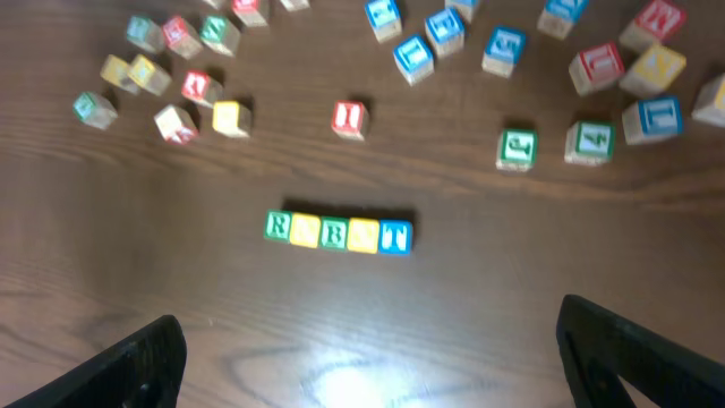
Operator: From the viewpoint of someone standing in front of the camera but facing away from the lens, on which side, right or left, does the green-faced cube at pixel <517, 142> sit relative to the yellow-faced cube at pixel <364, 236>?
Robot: right
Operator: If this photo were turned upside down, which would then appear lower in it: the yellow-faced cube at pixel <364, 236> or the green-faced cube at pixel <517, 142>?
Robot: the green-faced cube
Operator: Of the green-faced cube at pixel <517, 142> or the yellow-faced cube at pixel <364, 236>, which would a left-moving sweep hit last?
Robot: the yellow-faced cube
